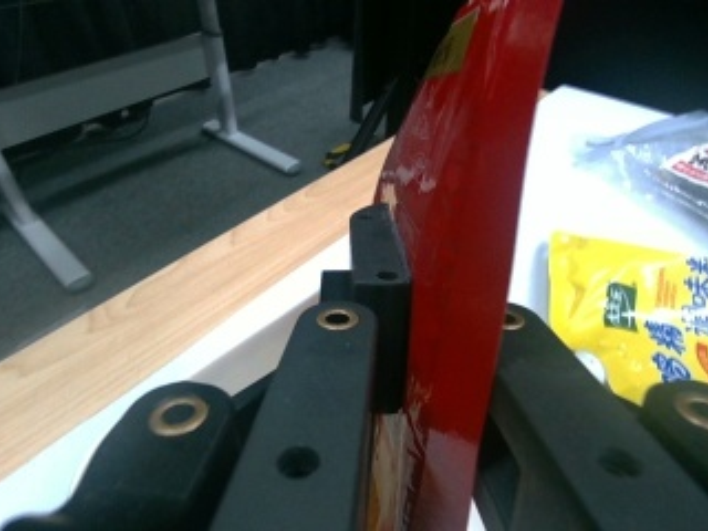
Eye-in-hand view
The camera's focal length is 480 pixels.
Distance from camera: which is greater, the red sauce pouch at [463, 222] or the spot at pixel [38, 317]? spot at pixel [38, 317]
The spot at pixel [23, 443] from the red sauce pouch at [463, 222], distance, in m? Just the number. 0.302
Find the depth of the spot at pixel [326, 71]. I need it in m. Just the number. 2.432
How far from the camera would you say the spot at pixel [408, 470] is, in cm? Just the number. 7.8
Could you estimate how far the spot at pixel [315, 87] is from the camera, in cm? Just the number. 228.0
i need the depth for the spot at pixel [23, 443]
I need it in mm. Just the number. 267
